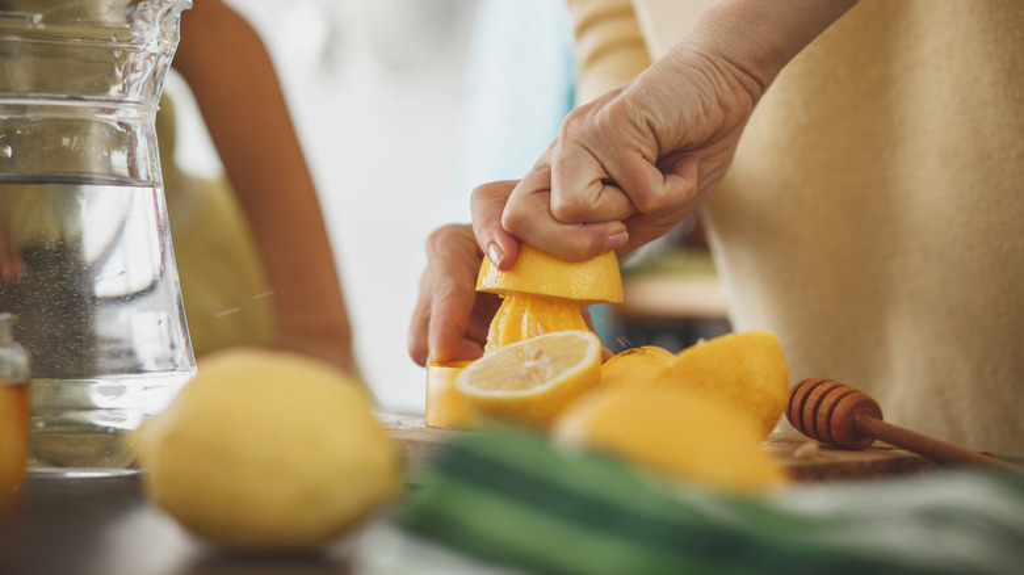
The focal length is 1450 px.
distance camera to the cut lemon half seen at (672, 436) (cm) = 44.6
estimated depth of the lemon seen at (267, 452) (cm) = 45.4
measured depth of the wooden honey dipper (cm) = 65.6
